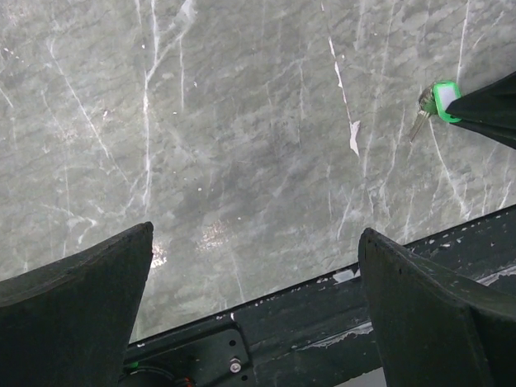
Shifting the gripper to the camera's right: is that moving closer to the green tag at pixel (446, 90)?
yes
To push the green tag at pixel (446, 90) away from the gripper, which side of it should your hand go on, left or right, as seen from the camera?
left
